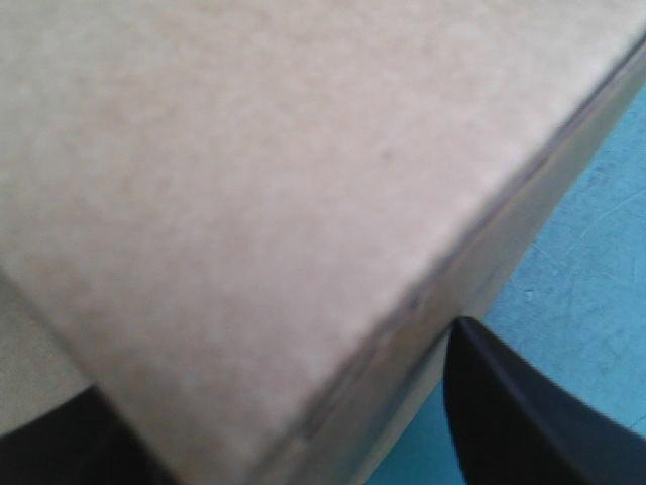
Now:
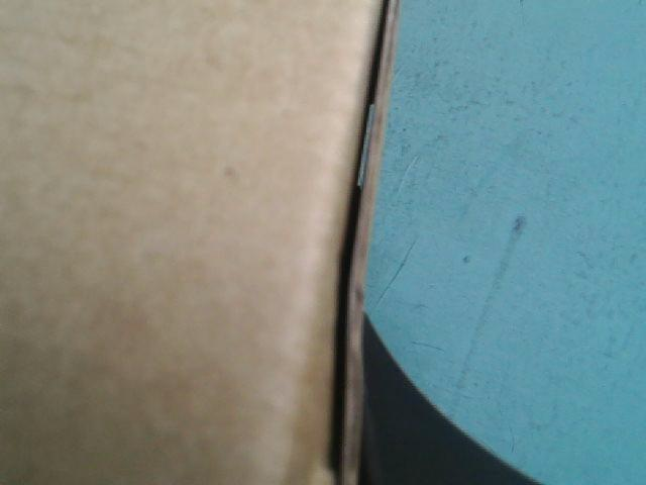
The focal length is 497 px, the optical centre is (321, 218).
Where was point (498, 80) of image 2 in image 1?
out of view
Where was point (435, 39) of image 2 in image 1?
out of view
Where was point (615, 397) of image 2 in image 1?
out of view
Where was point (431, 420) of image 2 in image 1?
on the gripper
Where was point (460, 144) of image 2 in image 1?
out of view
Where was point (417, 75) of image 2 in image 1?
out of view
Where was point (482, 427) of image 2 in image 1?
out of view
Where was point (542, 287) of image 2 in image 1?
out of view
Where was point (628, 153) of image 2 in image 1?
out of view
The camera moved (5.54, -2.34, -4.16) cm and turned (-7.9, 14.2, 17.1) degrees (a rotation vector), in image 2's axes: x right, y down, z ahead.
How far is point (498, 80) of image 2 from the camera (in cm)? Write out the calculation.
In image 1: out of view, so can't triangulate
Estimated depth ≈ 31.1 cm
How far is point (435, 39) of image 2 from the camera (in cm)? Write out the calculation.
In image 1: out of view, so can't triangulate
Estimated depth ≈ 31.6 cm
